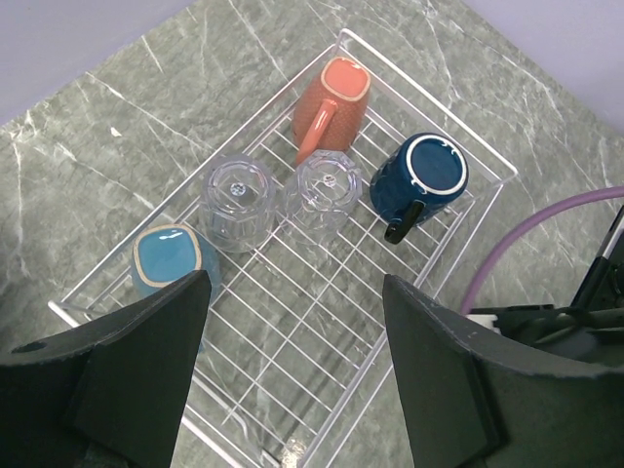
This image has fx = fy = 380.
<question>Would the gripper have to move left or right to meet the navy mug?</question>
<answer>right</answer>
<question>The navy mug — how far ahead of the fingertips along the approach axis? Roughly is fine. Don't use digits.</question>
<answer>twenty-two centimetres</answer>
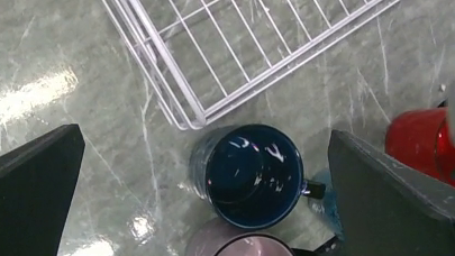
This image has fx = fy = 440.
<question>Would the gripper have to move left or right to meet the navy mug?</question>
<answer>right</answer>
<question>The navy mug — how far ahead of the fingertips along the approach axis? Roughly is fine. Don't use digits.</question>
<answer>thirteen centimetres</answer>
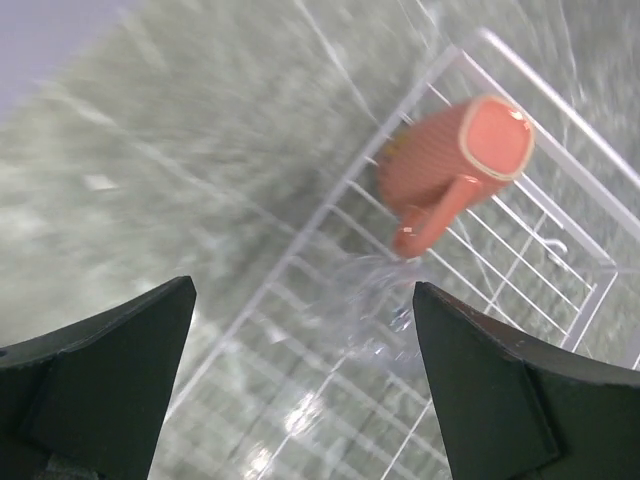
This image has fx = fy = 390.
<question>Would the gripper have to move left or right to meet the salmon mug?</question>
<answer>right</answer>
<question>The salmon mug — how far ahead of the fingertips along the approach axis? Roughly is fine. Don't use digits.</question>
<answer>eleven centimetres</answer>
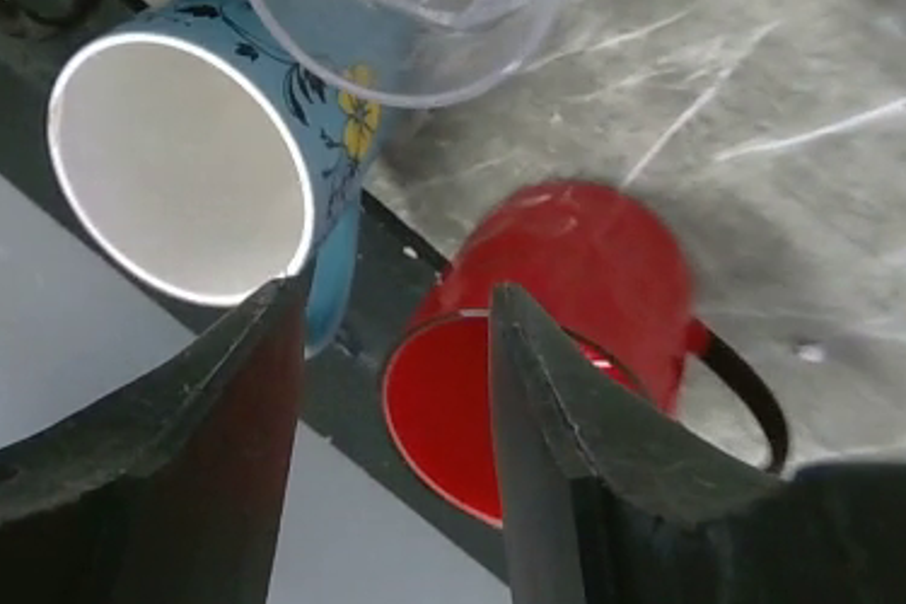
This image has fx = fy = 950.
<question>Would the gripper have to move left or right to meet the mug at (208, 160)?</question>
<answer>left</answer>
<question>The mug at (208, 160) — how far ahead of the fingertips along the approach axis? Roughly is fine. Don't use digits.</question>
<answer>ten centimetres</answer>
